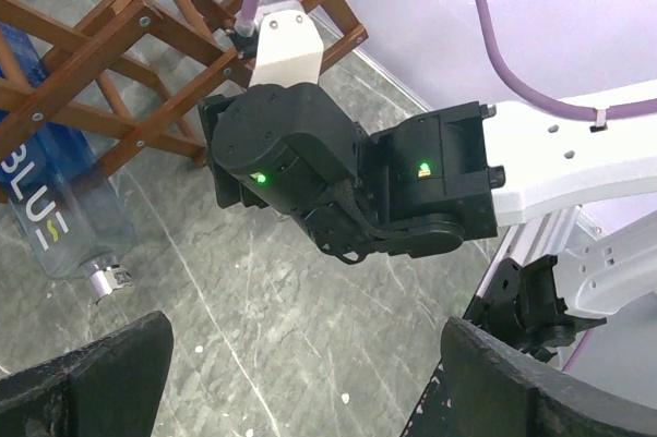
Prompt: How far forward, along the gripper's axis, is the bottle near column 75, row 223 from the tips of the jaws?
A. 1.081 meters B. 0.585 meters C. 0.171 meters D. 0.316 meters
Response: C

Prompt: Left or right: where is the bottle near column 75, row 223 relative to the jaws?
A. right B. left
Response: B

